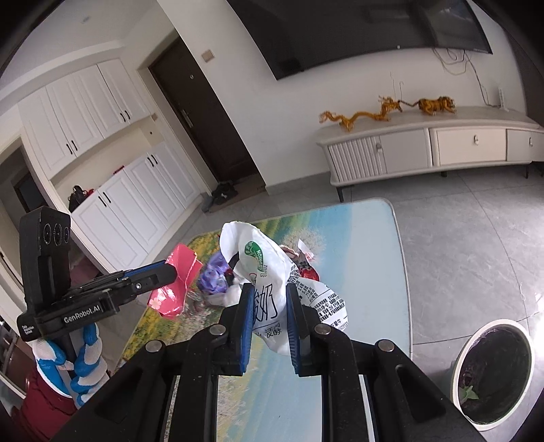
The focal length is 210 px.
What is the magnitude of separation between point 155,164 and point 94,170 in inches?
29.13

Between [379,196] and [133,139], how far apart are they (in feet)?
8.685

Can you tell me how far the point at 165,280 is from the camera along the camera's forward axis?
0.533 ft

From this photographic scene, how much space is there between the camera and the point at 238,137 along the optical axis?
6.937 ft

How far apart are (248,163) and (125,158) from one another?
4.921 ft

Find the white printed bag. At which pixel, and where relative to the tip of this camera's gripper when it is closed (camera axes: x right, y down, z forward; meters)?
[272,272], offset (0.001, -0.019, -0.024)

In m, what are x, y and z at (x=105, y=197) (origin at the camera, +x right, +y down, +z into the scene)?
(-1.506, -0.363, 1.480)

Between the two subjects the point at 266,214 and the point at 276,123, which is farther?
the point at 266,214

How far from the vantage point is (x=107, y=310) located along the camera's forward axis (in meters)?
0.108

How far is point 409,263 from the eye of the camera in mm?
714

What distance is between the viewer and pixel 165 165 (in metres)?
2.105

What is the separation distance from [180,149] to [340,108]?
1.885 metres

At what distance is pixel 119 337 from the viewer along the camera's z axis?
1.318 metres

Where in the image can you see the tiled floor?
[459,238]

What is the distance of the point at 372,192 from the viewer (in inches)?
45.84

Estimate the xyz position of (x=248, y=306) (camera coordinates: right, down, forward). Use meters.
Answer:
(-0.010, 0.033, 0.095)

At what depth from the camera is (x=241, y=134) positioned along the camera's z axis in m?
1.451

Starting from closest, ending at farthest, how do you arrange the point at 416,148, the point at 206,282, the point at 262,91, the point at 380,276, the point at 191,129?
the point at 380,276 < the point at 206,282 < the point at 416,148 < the point at 262,91 < the point at 191,129

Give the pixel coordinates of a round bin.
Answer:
(493, 372)

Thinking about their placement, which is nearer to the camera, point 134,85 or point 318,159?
point 318,159
